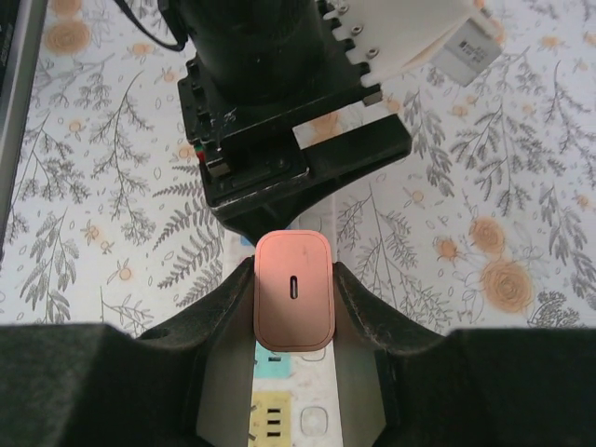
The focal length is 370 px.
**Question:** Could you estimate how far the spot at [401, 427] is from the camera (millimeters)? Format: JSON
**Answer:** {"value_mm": 61}

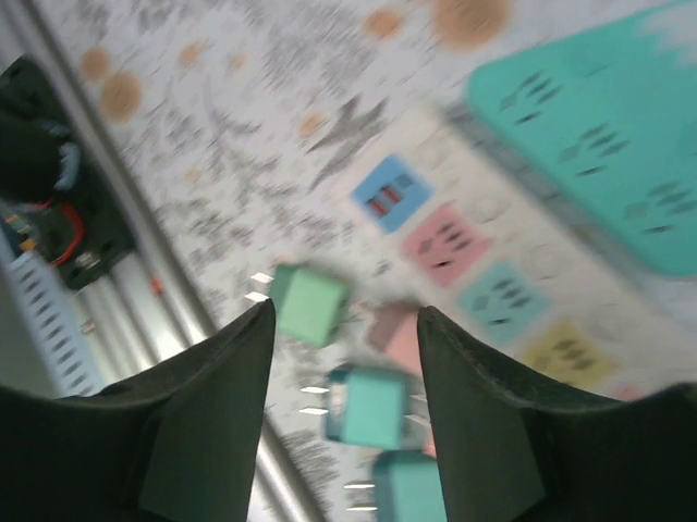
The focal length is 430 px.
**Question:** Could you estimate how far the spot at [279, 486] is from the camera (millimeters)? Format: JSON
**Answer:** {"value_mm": 279}

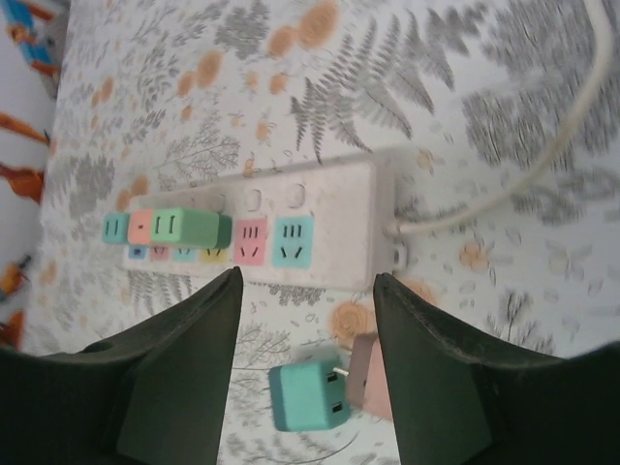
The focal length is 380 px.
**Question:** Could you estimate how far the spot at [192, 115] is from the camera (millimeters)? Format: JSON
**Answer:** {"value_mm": 410}

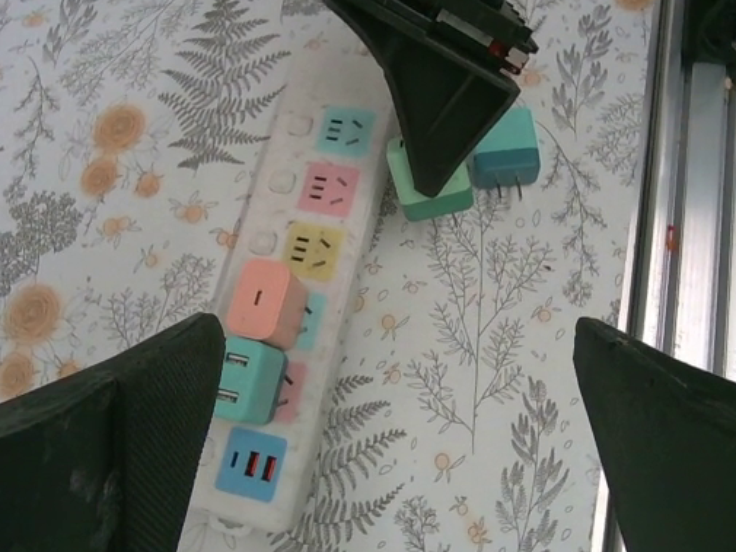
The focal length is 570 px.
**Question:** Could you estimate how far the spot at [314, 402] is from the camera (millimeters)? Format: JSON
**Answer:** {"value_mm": 324}

